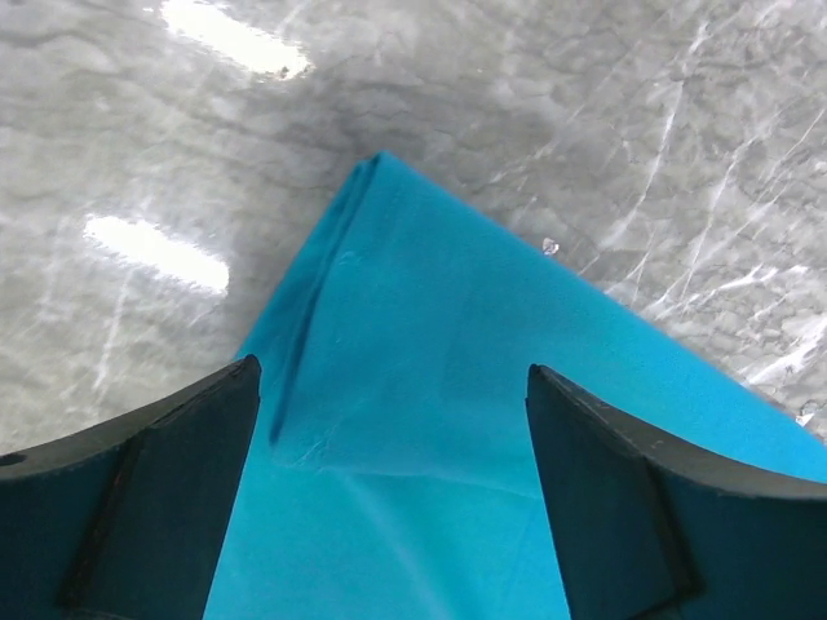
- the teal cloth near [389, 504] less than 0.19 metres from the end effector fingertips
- Yes
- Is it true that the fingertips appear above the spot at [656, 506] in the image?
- Yes
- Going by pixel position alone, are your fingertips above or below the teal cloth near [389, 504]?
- Above
